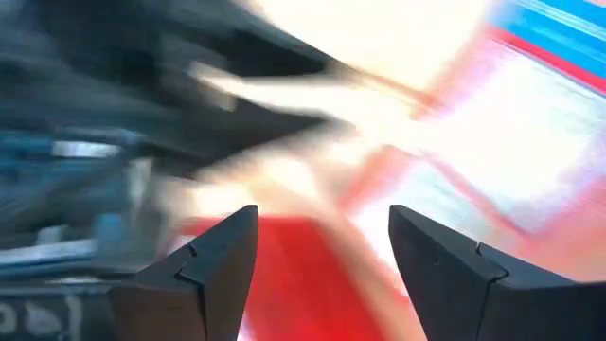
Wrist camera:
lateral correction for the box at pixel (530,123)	right
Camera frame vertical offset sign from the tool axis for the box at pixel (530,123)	up
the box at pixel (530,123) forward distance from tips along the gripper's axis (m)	0.05
